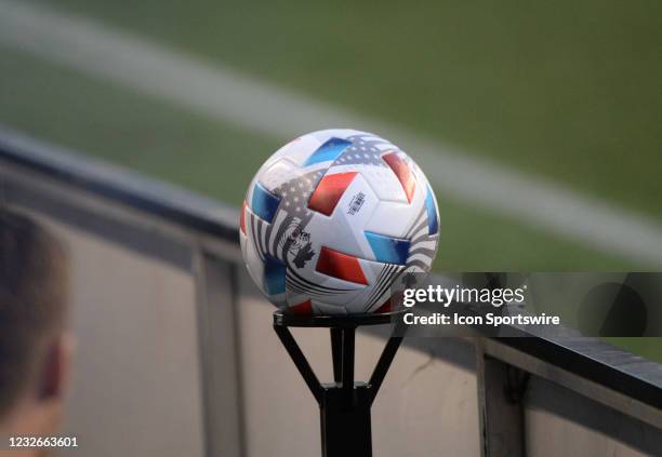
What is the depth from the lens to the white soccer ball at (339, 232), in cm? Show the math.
Edge pixels: (238, 223), (440, 223)
True span parallel to the image plane ≈ 20.3 cm
Span in pixels = 440 - 238 = 202 px
Focal length ≈ 6350 px
Depth = focal length · true span / span in pixels = 6350 · 20.3 / 202 = 638.1 cm
